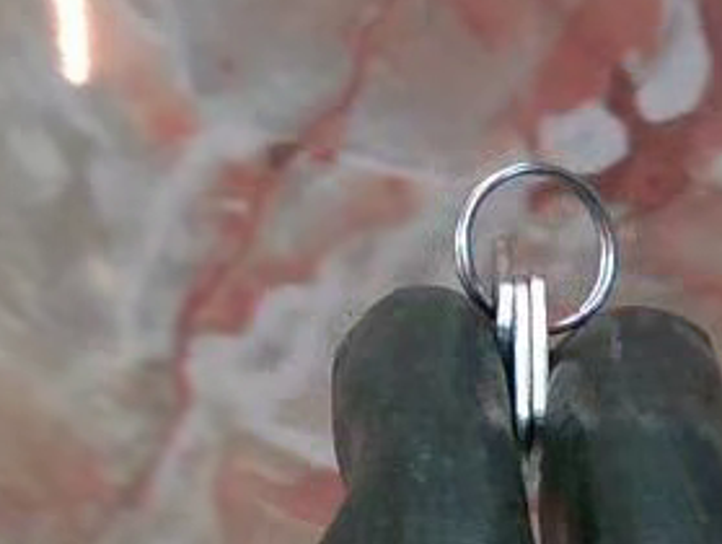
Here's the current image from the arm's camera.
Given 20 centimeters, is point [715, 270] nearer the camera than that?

No.

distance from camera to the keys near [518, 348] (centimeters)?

9.5 centimeters.

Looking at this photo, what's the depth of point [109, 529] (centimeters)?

46.9 centimeters.

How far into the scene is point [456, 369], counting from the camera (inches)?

3.4 inches.

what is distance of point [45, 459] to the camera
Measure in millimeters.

466 millimeters.

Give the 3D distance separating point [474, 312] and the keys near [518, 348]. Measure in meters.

0.005 meters.

